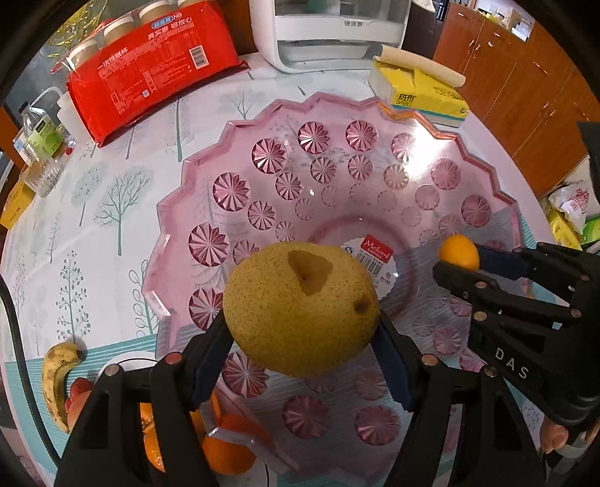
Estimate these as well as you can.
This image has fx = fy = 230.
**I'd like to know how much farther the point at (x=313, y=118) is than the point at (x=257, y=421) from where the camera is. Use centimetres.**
8.0 cm

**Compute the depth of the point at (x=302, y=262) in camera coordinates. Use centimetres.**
9.8 cm

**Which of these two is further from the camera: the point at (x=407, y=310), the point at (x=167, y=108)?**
The point at (x=167, y=108)

